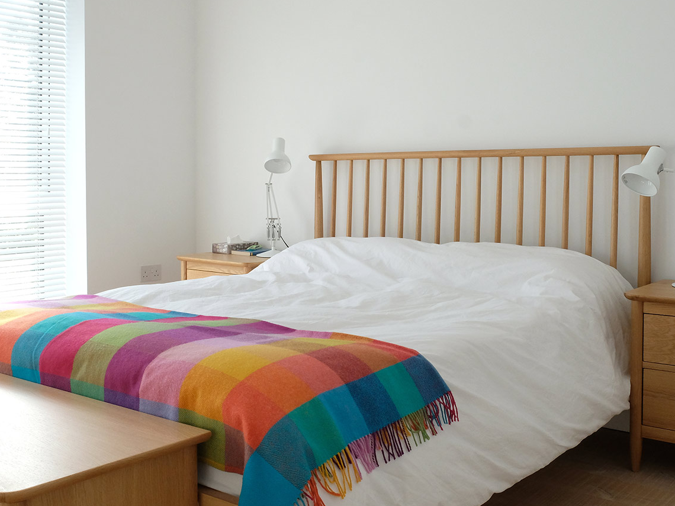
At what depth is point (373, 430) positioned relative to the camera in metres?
1.41

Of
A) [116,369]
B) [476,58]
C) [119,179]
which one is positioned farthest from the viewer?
[119,179]

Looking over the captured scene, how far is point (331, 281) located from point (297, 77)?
1469 mm

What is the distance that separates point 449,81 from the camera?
3213mm

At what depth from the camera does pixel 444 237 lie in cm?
327

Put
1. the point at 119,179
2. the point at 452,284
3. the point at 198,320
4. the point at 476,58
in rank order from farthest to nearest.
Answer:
the point at 119,179
the point at 476,58
the point at 452,284
the point at 198,320

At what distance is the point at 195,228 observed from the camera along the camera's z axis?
14.1 feet

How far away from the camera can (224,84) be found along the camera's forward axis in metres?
4.09

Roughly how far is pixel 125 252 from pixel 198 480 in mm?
2727

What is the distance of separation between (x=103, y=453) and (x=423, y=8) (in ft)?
8.81

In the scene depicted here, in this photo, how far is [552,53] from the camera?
9.61 ft

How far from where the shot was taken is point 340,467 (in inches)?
51.5

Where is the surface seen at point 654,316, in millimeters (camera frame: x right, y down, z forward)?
(1044, 211, 2334)

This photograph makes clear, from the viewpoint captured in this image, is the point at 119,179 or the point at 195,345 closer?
the point at 195,345

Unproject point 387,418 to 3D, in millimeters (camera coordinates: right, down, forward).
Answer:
(104, 344, 1452)

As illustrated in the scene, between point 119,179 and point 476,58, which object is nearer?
point 476,58

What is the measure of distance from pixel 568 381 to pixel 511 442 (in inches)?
16.5

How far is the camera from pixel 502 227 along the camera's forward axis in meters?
3.12

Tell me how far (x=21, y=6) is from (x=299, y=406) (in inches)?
126

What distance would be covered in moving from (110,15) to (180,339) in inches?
108

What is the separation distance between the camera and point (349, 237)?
10.6 feet

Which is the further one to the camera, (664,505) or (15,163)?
(15,163)

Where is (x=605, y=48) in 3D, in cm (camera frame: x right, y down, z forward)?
(107, -82, 280)
